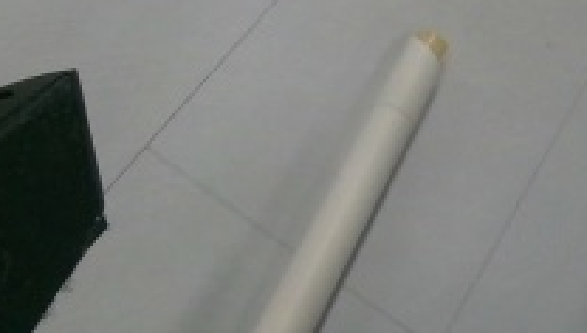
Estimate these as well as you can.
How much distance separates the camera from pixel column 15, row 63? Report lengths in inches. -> Around 6.8 inches.
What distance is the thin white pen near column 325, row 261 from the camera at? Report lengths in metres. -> Around 0.149 metres.
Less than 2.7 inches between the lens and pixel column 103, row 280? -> No.
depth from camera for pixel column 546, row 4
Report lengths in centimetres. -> Around 18.7 centimetres.
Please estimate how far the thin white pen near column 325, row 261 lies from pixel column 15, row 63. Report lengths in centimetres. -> Around 10.0 centimetres.
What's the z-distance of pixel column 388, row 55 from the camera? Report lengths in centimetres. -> Around 17.8 centimetres.
